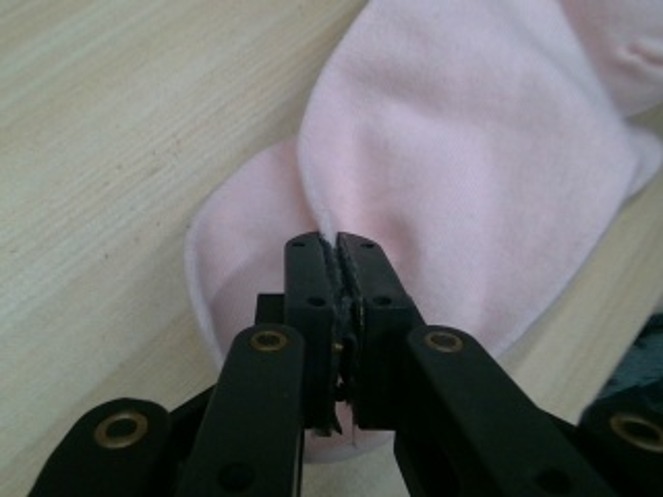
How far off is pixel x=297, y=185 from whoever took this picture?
0.119 m.

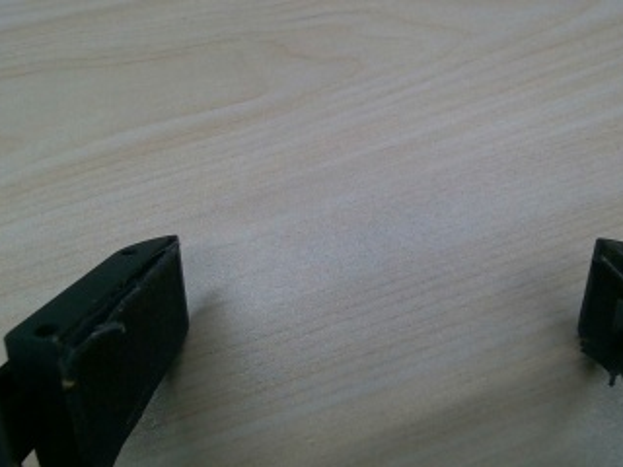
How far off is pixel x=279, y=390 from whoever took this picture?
0.094 m.

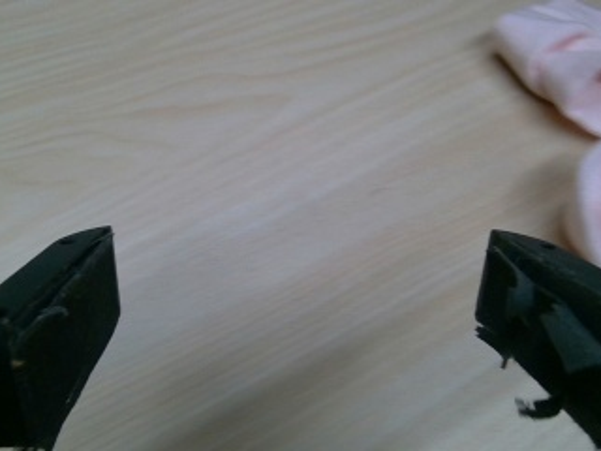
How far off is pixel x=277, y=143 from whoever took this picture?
0.171 m.

